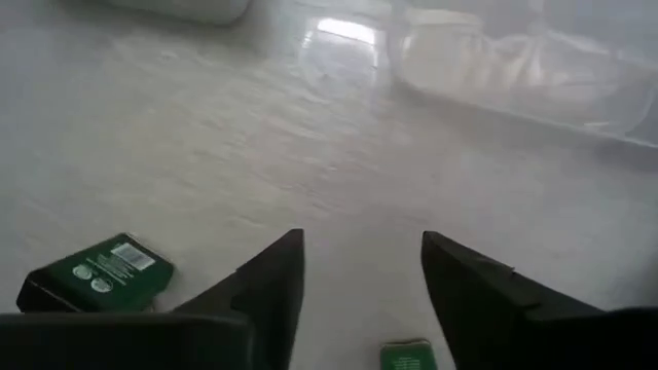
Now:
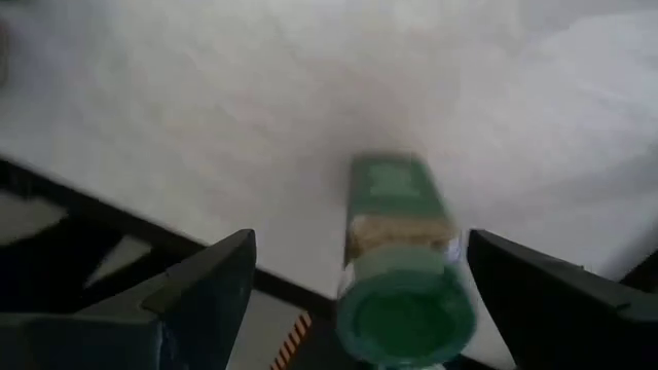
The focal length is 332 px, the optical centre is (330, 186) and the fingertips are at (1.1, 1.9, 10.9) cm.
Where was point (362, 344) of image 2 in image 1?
out of view
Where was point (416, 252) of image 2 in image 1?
out of view
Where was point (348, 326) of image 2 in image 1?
out of view
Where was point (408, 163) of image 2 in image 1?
[422, 349]
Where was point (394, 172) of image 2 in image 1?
[410, 360]
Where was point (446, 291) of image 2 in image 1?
out of view
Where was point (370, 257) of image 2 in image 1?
out of view
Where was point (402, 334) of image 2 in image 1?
out of view
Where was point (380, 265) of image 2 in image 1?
out of view
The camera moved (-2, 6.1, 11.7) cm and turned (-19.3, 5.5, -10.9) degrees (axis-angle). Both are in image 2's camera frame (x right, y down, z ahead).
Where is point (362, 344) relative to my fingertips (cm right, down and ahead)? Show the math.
Same point in image 1: out of view, so can't triangulate
Depth ≈ 10.5 cm
Right of the camera = (x − centre x) × depth ÷ focal length = (362 − 330) × 10.5 ÷ 332 = 1.0 cm
Down from the camera = (y − centre y) × depth ÷ focal length = (344 − 186) × 10.5 ÷ 332 = 5.0 cm
From the fingertips = (right, down, depth) − fingertips = (1.0, 5.0, 10.5) − (1.1, 1.9, 10.9) = (-0.1, 3.1, -0.4) cm
Between the fingers? no
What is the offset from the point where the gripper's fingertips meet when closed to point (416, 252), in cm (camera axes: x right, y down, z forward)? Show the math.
Same point in image 1: out of view, so can't triangulate
Depth ≈ 11.1 cm
Right of the camera = (x − centre x) × depth ÷ focal length = (416 − 330) × 11.1 ÷ 332 = 2.9 cm
Down from the camera = (y − centre y) × depth ÷ focal length = (252 − 186) × 11.1 ÷ 332 = 2.2 cm
From the fingertips = (right, down, depth) − fingertips = (2.9, 2.2, 11.1) − (1.1, 1.9, 10.9) = (1.8, 0.3, 0.2) cm
Between the fingers? yes
